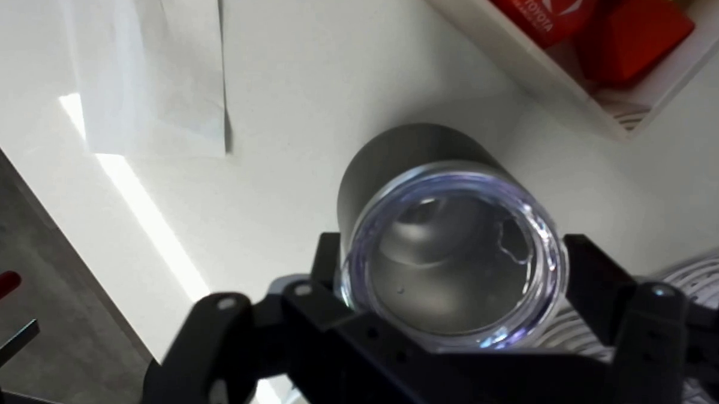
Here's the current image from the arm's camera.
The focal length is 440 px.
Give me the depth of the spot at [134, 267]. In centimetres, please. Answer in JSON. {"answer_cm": 28.9}
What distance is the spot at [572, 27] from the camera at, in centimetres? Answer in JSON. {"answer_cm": 20.7}
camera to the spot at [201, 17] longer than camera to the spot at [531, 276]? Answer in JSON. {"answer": true}
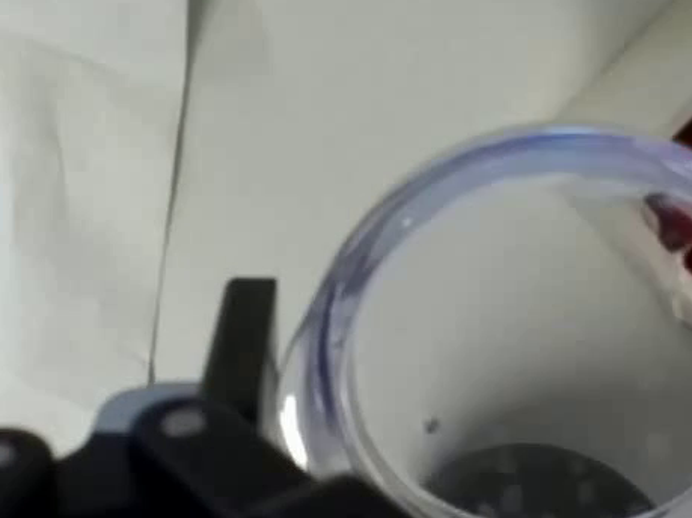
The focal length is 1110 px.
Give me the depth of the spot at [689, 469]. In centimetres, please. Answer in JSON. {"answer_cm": 35.0}
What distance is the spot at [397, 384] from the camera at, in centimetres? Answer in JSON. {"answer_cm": 33.2}
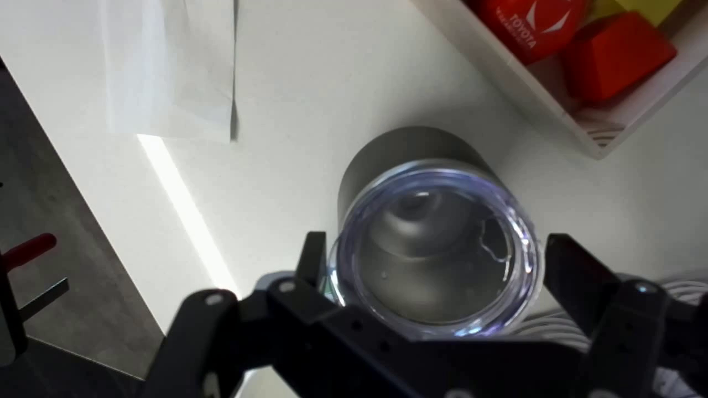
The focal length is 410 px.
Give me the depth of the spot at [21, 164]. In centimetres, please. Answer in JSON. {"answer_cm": 120.1}
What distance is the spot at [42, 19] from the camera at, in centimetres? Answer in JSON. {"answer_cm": 25.1}
